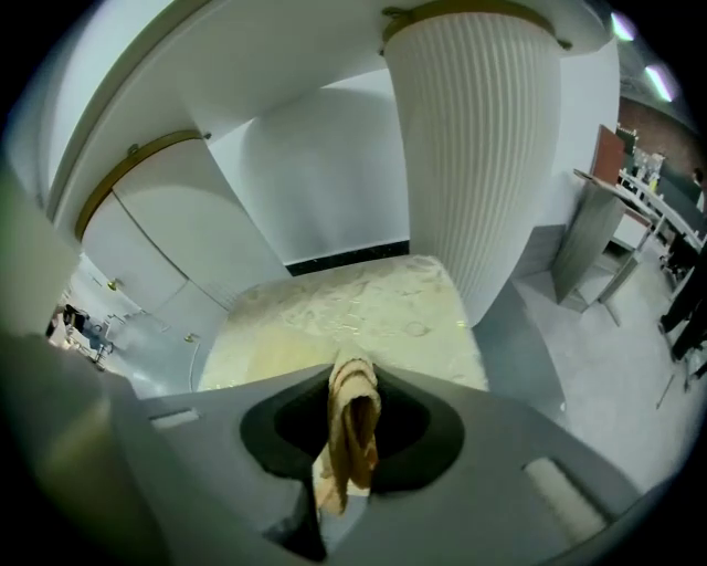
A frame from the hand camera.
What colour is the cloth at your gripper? The cloth is tan-brown.
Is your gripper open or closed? Closed on a cloth
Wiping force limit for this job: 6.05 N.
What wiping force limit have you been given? 6.05 N
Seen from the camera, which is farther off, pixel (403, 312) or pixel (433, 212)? pixel (433, 212)
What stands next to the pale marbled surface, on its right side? A white ribbed column with a gold-coloured band at its top end stands next to it.
